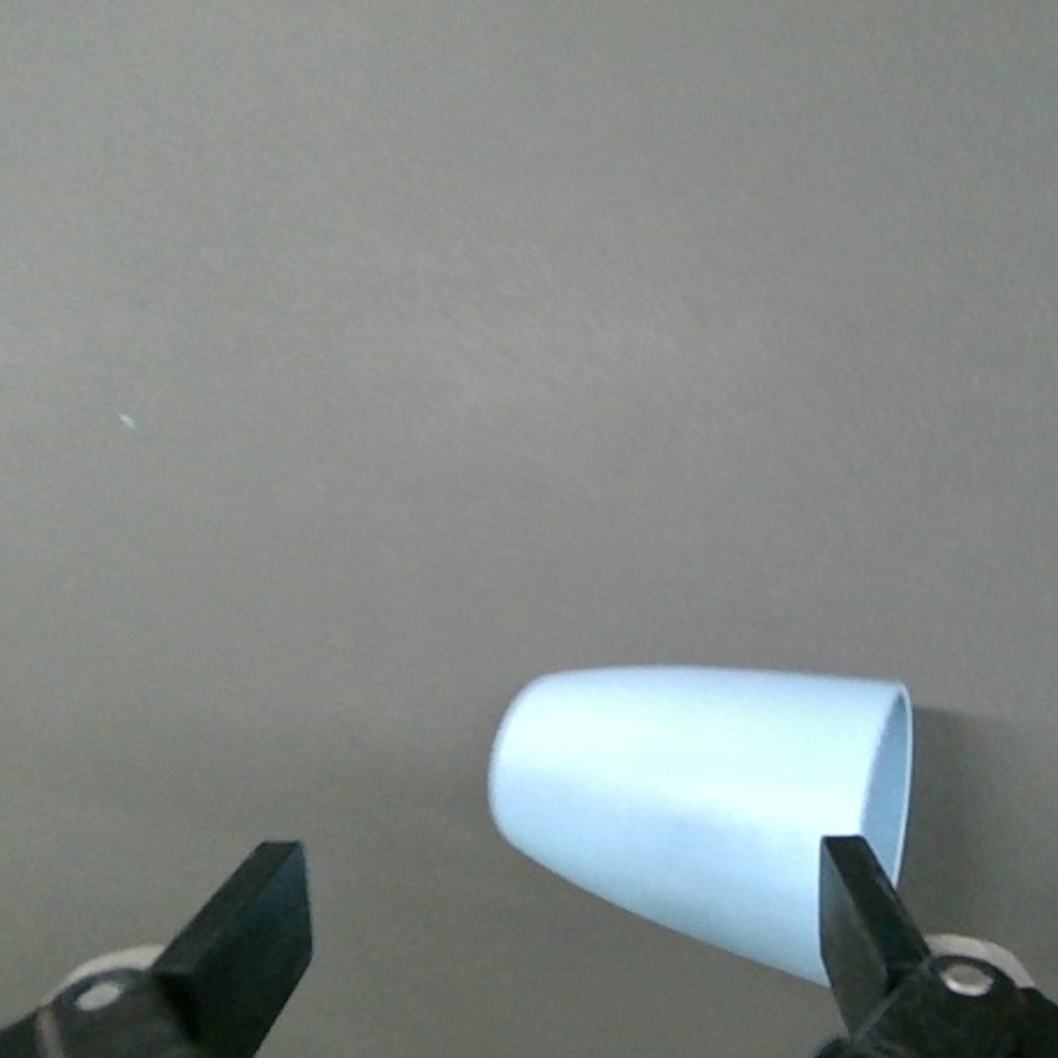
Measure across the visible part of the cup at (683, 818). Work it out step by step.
Actual size ~ 12.1 cm
Edge pixels: (488, 802), (905, 837)
Apparent size = sqrt((905 - 488)**2 + (837 - 802)**2) = 418 px
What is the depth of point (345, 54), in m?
0.349
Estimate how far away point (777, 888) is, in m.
0.205
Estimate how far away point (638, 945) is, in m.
0.297
